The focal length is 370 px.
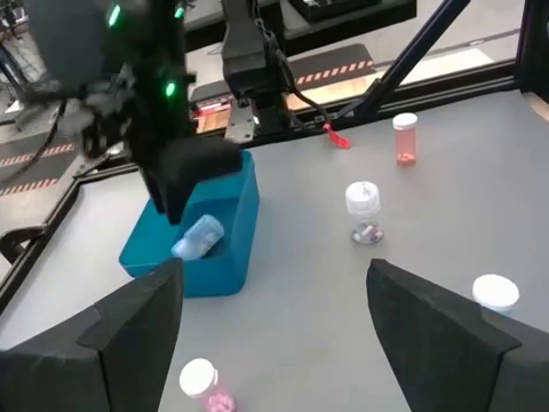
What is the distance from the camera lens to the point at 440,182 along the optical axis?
43.1 centimetres

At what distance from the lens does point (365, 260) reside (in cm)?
37.4

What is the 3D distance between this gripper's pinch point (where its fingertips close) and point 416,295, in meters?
0.041

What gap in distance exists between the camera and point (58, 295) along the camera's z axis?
1.435 feet

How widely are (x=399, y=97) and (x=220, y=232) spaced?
0.340 m

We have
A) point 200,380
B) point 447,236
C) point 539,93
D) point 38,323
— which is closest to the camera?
point 200,380

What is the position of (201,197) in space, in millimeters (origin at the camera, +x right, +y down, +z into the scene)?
(-101, -12, 504)

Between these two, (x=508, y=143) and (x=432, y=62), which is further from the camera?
(x=432, y=62)

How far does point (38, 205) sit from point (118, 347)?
279.5cm

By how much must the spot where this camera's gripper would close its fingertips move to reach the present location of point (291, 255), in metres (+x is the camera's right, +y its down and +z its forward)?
(0.016, 0.033, 0.291)

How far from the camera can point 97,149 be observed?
0.909ft

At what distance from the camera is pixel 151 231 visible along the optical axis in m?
0.421

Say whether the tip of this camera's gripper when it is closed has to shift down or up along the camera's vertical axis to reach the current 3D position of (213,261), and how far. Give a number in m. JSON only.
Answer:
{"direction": "down", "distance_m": 0.032}

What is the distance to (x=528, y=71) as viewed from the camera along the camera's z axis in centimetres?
50.5

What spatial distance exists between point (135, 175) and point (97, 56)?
0.395m

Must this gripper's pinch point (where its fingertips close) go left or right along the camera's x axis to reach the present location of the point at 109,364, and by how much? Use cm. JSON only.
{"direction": "left", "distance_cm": 2.8}

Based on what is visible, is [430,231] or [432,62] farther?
[432,62]

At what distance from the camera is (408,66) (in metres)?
0.508

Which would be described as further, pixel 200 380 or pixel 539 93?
pixel 539 93

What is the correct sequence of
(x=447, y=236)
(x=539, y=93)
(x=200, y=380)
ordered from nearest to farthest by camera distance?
1. (x=200, y=380)
2. (x=447, y=236)
3. (x=539, y=93)

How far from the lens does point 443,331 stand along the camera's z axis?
2.93 inches

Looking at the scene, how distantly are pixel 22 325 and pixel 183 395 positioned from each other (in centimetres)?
24.8

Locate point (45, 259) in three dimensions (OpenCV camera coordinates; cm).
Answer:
(-32.9, 7.6, 50.1)

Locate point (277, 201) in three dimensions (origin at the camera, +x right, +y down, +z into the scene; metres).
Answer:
(0.002, -0.005, 0.472)

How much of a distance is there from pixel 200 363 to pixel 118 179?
0.447 meters

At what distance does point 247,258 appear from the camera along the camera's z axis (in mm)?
399

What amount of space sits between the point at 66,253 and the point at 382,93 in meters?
0.498
